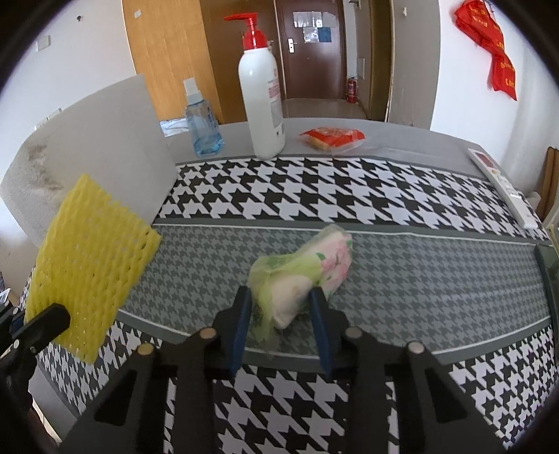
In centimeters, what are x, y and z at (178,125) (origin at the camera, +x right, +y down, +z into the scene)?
(-65.3, -72.5, 113.5)

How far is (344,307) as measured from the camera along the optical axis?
136mm

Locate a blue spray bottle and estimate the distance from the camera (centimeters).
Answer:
(201, 122), 26.7 centimeters

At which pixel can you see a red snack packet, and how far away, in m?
[332, 136], 0.255 m

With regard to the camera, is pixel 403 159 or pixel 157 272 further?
pixel 403 159

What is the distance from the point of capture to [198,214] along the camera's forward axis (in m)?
0.214

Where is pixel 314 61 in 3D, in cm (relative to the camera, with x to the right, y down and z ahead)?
(55.4, -280.5, 252.9)

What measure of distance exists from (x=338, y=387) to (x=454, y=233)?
0.177 metres

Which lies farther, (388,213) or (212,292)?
(388,213)

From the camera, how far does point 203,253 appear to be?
0.591 ft

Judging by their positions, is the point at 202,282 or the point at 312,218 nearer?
the point at 202,282

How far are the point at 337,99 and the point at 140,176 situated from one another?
3775mm

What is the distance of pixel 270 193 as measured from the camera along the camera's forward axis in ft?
0.728

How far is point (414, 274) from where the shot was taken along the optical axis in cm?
14.1

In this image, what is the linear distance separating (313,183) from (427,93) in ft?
4.213

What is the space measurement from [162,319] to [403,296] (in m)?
0.182

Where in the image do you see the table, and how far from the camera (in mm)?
(314, 196), 212 mm

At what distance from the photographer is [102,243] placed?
0.298 ft

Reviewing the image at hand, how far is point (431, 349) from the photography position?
0.104 meters

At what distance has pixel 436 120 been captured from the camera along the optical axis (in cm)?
83.2

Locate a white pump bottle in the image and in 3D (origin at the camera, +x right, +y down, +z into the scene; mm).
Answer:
[262, 98], at (-20, -159, 207)

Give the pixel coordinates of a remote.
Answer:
[503,189]
